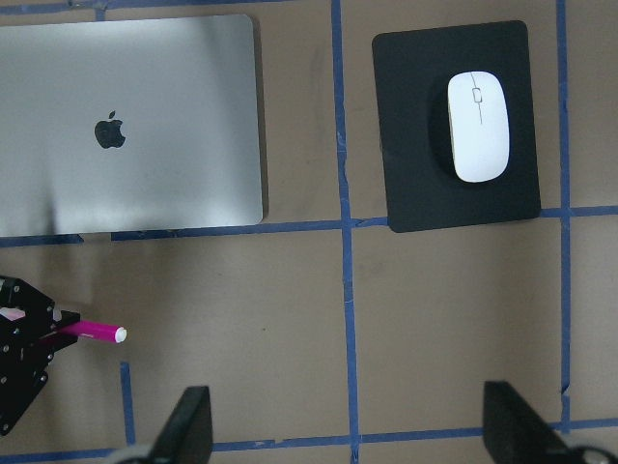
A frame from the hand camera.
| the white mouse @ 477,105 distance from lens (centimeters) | 44.2 |
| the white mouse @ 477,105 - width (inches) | 2.4 |
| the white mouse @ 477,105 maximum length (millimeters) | 109 |
